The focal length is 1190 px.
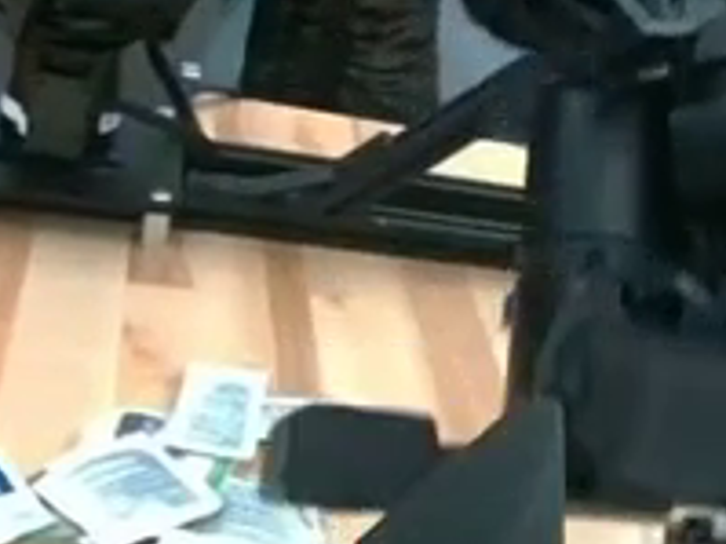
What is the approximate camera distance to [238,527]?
442 mm

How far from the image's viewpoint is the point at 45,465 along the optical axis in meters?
0.463

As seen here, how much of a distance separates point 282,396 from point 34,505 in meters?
0.120

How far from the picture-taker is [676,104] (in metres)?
0.316

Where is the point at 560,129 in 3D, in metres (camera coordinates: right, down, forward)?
(0.057, -0.041, 0.336)

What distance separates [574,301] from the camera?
1.015ft

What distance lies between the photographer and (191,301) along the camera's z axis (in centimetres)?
58.0

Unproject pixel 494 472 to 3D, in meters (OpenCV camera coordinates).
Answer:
(0.010, 0.015, 0.087)

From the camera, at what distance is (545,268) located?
32.6 centimetres

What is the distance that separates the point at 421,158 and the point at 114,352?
0.194 m

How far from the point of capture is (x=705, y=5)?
33.0cm

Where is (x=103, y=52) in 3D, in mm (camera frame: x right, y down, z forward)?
(-121, -106, 599)

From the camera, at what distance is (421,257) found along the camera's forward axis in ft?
2.176

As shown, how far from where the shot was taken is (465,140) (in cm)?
62.8

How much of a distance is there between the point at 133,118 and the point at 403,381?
21.4cm
